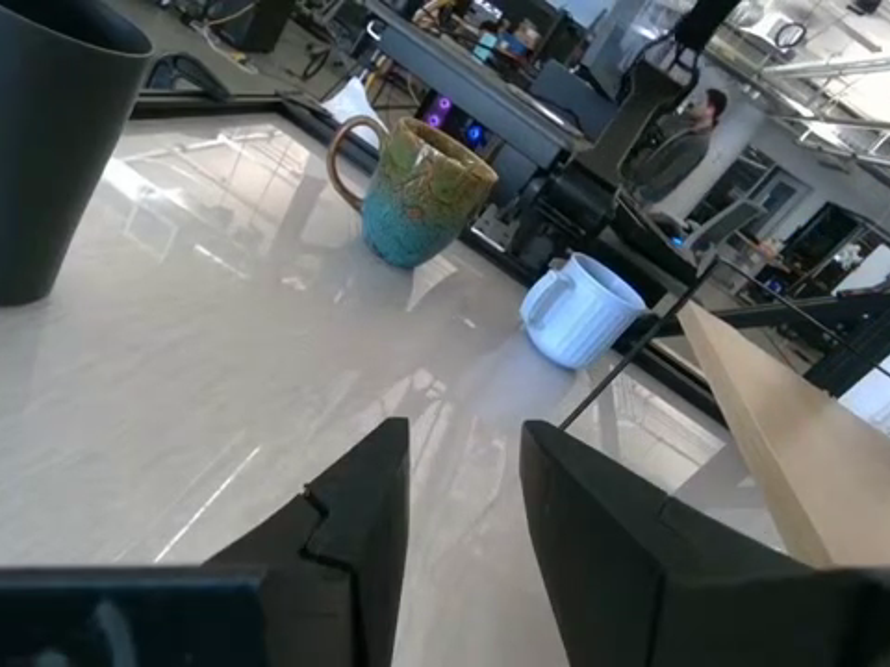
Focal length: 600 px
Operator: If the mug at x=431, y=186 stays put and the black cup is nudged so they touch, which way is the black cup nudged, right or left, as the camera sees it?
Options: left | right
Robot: right
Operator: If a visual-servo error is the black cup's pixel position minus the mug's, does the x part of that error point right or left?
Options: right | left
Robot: left
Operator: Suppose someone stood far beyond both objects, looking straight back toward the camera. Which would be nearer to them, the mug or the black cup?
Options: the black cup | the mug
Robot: the mug
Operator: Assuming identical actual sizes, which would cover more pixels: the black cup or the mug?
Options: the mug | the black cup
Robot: the black cup
